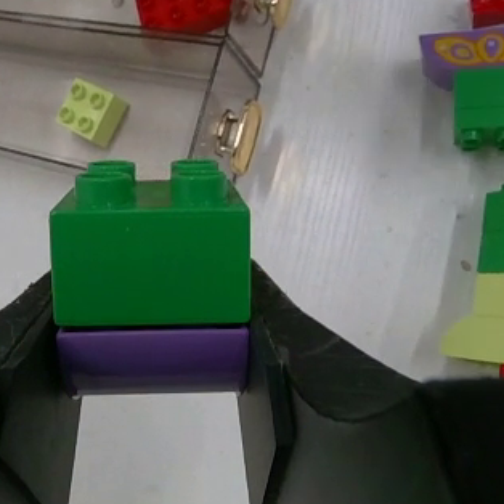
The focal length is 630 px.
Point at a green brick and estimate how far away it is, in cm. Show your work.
Position in the image: (143, 251)
Opposite edges: (52, 245), (249, 242)
Size in pixels = √((249 - 52)² + (245 - 242)²) = 197 px
Physical size ≈ 3.1 cm
Distance = focal length × physical size / size in pixels = 630 × 3.1 / 197 = 9.9 cm
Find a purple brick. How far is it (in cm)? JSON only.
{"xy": [130, 361], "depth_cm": 10.0}
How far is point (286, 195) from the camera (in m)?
0.350
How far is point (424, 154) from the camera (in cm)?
32.5
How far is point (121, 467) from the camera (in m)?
0.361
